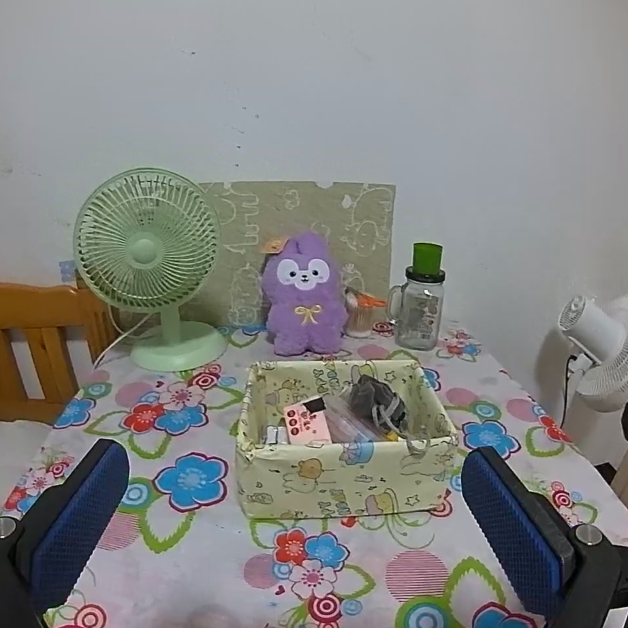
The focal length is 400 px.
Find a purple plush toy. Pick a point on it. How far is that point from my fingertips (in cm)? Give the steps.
Where the fingertips would meet: pixel (292, 433), depth: about 13.1 cm
Purple plush toy: pixel (303, 296), depth: about 67.3 cm
Forward = object depth - fingertip depth = 67.3 - 13.1 = 54.2 cm
Right of the fingertips: about 1.9 cm
Down from the fingertips: about -8.8 cm
Distance = sqrt(forward^2 + right^2 + down^2) = sqrt(54.2^2 + 1.9^2 + (-8.8)^2) = 54.9 cm
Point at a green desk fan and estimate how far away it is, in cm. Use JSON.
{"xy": [149, 257], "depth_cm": 51.2}
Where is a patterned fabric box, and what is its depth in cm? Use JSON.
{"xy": [341, 473], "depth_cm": 32.7}
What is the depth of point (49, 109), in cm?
59.8
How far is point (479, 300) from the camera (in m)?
0.83
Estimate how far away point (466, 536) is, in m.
0.33
